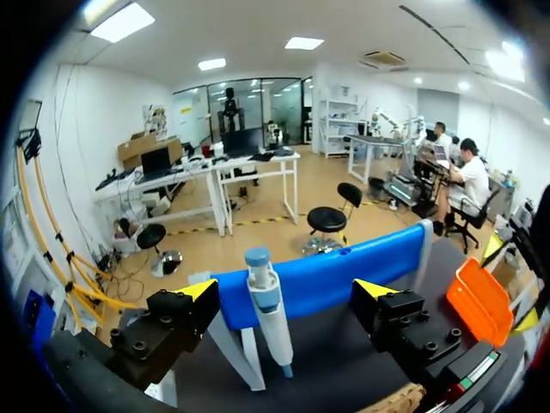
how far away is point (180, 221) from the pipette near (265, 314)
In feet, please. Estimated: 7.9ft.
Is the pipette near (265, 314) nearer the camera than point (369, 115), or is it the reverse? The pipette near (265, 314) is closer.
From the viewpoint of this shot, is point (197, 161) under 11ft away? Yes.
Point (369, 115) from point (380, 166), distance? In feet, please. It's about 5.3ft.
